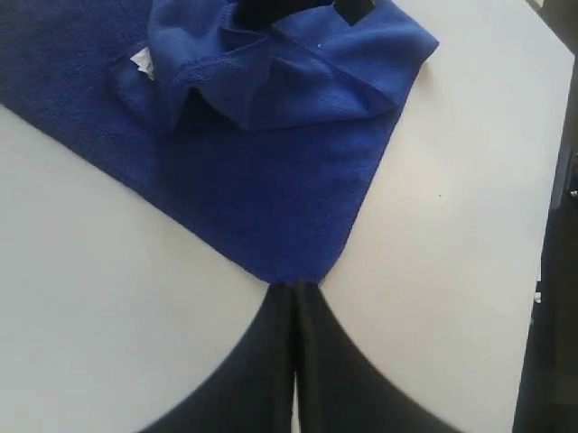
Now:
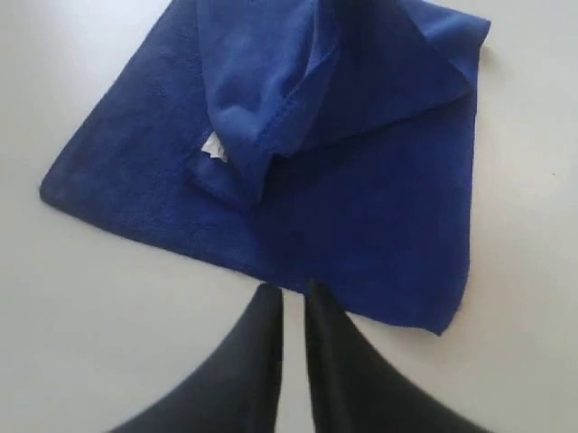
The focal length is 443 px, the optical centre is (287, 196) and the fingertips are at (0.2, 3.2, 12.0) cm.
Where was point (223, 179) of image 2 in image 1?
[144, 96]
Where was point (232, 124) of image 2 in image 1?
[167, 44]
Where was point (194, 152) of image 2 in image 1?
[122, 58]
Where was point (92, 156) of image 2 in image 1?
[10, 22]
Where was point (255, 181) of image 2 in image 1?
[170, 107]
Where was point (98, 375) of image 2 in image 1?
out of view
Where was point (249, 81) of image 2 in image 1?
[197, 12]
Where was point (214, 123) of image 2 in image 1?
[151, 37]
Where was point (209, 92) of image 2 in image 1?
[156, 4]
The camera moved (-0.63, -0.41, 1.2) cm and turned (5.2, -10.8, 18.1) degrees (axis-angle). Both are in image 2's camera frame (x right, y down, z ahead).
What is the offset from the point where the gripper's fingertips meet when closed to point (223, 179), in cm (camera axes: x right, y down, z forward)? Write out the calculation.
Same point in image 1: (144, 96)
Lens distortion: small
Without the rotation = (144, 96) rotated by (-5.2, 10.8, -18.1) degrees = (216, 174)
Disparity in x = 216 - 223 = -7 px, too small to triangulate
Depth ≈ 31.1 cm
Right of the camera = (x - centre x) * depth / focal length = (223 - 287) * 31.1 / 443 = -4.5 cm
Down from the camera = (y - centre y) * depth / focal length = (179 - 196) * 31.1 / 443 = -1.2 cm
From the fingertips = (right, down, depth) - fingertips = (-4.5, -1.2, 31.1) - (0.2, 3.2, 12.0) = (-4.7, -4.4, 19.1) cm
Is that point where the fingertips would close? no
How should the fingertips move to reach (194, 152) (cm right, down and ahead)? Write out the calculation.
Same point in image 1: (122, 58)
Lens distortion: small
Without the rotation = (122, 58) rotated by (-5.2, 10.8, -18.1) degrees = (187, 148)
Disparity in x = 187 - 194 = -7 px, too small to triangulate
Depth ≈ 32.0 cm
Right of the camera = (x - centre x) * depth / focal length = (194 - 287) * 32.0 / 443 = -6.7 cm
Down from the camera = (y - centre y) * depth / focal length = (152 - 196) * 32.0 / 443 = -3.2 cm
From the fingertips = (right, down, depth) - fingertips = (-6.7, -3.2, 32.0) - (0.2, 3.2, 12.0) = (-6.9, -6.4, 20.0) cm
Is that point where the fingertips would close? no
